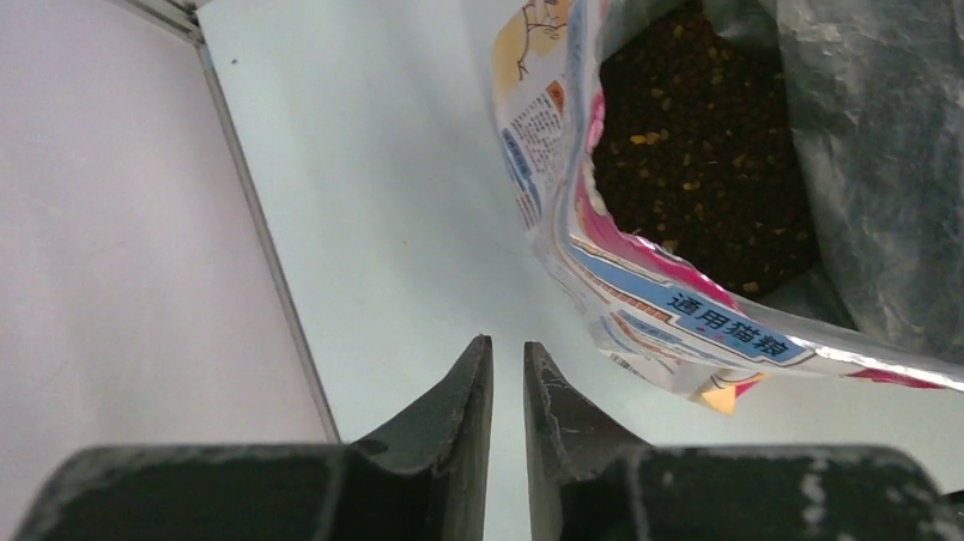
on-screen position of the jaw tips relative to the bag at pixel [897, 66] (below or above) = below
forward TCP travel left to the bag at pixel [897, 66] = 4.9 inches
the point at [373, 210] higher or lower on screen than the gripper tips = higher
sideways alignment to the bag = 6.5 inches right
